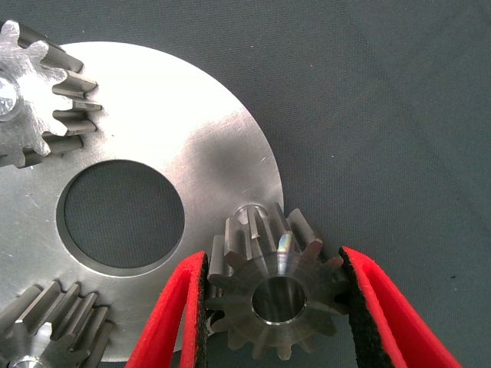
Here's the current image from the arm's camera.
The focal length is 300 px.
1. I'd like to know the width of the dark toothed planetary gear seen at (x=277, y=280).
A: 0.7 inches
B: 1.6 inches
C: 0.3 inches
B: 1.6 inches
